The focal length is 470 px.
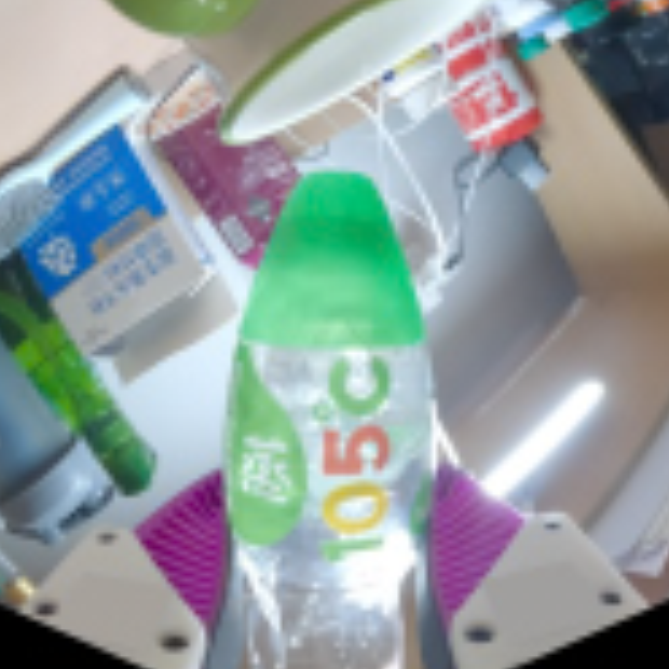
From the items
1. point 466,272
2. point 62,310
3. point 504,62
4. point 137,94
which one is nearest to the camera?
point 137,94

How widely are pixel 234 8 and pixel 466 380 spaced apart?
0.70 metres

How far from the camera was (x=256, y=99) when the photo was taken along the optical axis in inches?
4.04

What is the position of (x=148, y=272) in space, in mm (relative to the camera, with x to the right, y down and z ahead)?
(-127, -40, 303)

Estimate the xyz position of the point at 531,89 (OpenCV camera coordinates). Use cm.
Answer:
(24.8, -29.7, 49.2)

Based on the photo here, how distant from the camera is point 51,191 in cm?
25.5

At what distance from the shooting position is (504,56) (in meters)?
0.44

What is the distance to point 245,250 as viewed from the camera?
368 mm

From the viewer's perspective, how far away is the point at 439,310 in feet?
2.31

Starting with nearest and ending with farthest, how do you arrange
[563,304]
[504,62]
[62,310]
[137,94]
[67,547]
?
[137,94], [62,310], [504,62], [67,547], [563,304]

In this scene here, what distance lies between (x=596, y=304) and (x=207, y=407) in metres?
0.55

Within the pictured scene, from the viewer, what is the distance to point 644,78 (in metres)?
0.47

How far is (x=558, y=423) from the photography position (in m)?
0.41

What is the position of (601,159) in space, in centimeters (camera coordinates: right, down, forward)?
(32.4, -20.0, 47.3)

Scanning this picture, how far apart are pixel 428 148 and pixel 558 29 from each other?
31.4 centimetres

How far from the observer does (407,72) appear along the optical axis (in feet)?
1.08

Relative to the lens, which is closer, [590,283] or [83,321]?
[83,321]

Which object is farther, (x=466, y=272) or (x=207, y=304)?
(x=466, y=272)

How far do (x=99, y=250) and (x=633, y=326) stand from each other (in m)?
0.56

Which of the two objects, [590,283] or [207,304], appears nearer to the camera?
[207,304]

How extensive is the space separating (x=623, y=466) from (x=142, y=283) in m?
0.41

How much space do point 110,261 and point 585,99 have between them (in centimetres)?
51.7

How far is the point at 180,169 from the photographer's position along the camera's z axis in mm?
342
